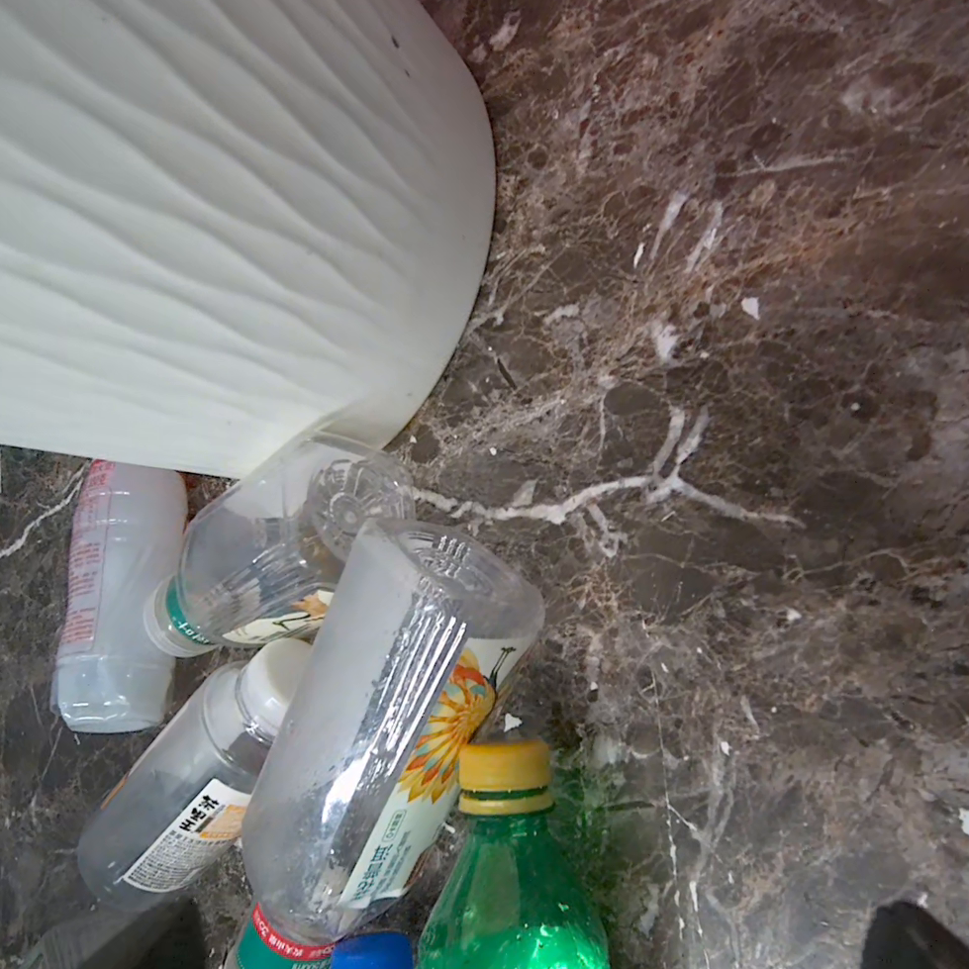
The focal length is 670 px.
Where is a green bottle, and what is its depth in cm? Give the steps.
Location: (513, 947)
Opposite edges: (420, 944), (604, 933)
Apparent size = sqrt((604 - 420)^2 + (944 - 933)^2) = 184 px
Physical size: about 5.7 cm
Depth = focal length * physical size / apparent size = 670 * 5.7 / 184 = 20.8 cm
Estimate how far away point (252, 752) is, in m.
0.270
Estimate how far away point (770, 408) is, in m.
0.218
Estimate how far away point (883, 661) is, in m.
0.194
